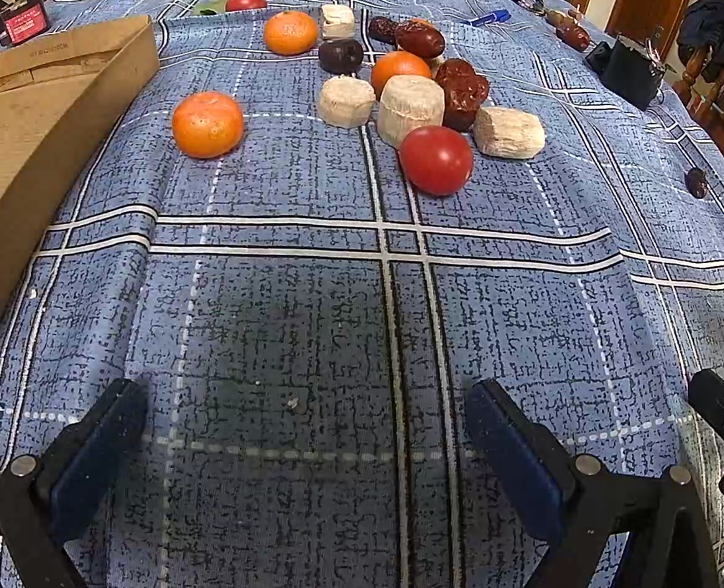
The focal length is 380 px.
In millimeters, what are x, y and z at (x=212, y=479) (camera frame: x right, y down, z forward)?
(-41, 55, 95)

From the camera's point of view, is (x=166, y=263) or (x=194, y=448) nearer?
(x=194, y=448)

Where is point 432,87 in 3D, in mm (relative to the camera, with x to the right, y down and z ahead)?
(36, -95, 158)

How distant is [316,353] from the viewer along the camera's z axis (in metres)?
0.120

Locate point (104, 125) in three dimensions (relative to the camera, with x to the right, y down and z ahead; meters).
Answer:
(-0.131, -0.087, 0.150)

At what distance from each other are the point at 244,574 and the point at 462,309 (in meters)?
0.111

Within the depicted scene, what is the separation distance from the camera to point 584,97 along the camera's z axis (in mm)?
233

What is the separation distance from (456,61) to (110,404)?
0.716ft

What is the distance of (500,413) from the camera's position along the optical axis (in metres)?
0.092

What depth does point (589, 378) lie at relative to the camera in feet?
0.409

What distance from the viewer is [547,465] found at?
71mm

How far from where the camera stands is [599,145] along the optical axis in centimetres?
20.3

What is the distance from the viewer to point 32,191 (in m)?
0.107

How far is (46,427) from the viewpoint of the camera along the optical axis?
88 millimetres

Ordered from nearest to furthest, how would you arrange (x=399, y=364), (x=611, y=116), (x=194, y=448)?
(x=194, y=448) → (x=399, y=364) → (x=611, y=116)

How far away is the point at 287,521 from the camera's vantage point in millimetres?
93

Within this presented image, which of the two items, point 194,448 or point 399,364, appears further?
point 399,364

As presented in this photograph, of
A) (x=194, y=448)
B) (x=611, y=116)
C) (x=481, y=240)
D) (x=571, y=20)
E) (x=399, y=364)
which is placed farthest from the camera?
(x=571, y=20)

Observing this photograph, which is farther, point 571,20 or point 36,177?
point 571,20

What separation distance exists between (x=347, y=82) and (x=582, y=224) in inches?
5.33

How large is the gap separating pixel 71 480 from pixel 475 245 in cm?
15.3

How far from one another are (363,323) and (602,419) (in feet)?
0.323

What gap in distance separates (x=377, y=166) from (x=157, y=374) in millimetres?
125
